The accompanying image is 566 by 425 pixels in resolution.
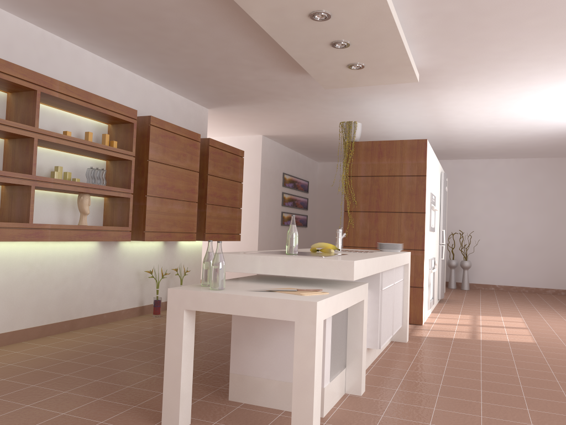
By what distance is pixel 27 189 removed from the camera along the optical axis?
347 centimetres

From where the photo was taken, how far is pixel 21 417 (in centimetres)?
234

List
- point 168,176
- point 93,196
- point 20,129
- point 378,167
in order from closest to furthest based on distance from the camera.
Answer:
point 20,129
point 93,196
point 168,176
point 378,167

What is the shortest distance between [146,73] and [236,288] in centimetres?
334

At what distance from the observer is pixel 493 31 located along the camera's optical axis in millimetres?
3693

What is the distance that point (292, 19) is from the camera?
3.29 metres

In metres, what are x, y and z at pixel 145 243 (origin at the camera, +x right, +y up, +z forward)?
(-1.47, -0.33, 5.22)

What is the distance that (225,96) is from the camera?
5.72 meters

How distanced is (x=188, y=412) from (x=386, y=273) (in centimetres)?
178

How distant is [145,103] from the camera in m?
5.19

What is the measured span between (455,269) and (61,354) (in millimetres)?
7827

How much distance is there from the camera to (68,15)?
3.69 meters

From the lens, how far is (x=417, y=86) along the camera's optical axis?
5079mm

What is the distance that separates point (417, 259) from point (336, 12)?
2979mm

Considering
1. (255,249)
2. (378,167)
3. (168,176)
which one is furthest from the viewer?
(255,249)

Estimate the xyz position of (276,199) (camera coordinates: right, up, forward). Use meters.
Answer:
(-0.12, 0.23, 8.54)

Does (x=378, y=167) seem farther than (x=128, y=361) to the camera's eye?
Yes

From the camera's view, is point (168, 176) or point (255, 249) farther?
point (255, 249)

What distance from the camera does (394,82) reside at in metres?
4.55

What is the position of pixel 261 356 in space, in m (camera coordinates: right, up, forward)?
(-0.11, -0.77, 2.62)

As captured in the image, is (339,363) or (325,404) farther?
(339,363)

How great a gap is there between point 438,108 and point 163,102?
10.6ft

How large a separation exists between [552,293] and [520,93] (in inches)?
204
